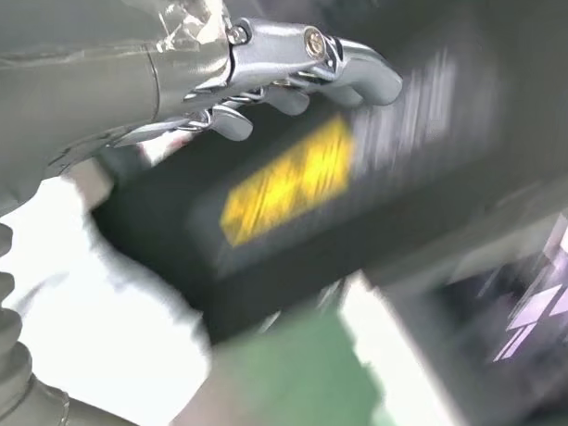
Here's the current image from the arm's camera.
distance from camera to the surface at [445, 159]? 20.4cm
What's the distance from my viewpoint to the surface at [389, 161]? 21.4cm
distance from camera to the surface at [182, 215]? 27.4cm
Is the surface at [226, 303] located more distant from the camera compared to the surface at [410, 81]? yes
